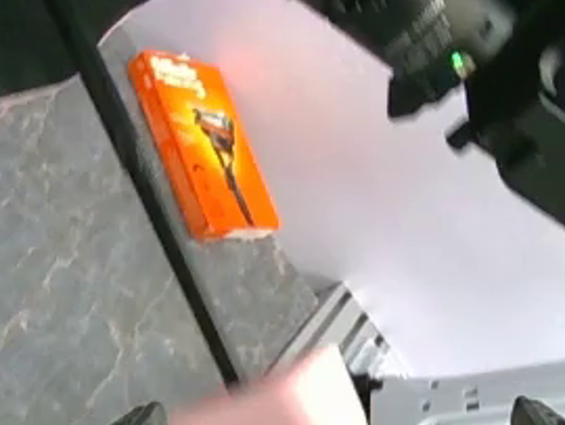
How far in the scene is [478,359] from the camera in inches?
33.45

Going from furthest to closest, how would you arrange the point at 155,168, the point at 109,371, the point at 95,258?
the point at 155,168, the point at 95,258, the point at 109,371

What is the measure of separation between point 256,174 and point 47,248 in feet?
0.85

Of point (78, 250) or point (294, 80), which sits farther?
point (294, 80)

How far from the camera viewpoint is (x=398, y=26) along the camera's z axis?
28.8 centimetres

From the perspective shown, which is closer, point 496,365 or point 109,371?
point 109,371

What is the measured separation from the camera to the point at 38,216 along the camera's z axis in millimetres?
608

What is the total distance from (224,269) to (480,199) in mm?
250

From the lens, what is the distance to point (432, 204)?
2.615ft

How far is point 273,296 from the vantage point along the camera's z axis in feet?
2.52

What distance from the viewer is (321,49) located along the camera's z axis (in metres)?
0.78

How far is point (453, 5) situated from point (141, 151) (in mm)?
475

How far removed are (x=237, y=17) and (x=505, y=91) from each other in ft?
1.75

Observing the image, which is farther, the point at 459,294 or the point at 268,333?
the point at 459,294

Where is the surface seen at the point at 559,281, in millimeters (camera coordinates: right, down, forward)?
(269, 66, 777)

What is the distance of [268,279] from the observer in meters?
0.78

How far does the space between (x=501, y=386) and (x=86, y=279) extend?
0.31 metres

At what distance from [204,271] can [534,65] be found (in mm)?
459

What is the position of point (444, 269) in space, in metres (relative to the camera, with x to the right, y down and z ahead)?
(0.164, 0.057, 0.820)

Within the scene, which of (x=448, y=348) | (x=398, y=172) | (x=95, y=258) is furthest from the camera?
(x=448, y=348)

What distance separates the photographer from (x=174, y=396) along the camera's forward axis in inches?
24.21

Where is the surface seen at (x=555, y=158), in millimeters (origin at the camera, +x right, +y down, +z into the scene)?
(102, -20, 302)

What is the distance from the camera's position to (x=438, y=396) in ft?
1.66
